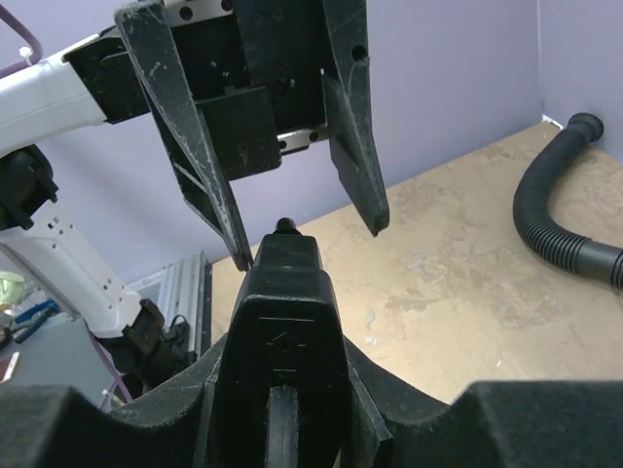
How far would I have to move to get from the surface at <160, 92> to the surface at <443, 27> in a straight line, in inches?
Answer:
It comes to 26.5 in.
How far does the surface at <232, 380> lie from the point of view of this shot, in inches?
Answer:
It's 3.5 in away.
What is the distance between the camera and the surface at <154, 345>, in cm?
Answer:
Around 60.0 cm.
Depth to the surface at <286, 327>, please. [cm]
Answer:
Roughly 8.8 cm.
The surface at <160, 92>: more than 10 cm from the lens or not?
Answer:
Yep
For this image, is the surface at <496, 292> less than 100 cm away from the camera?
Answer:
Yep
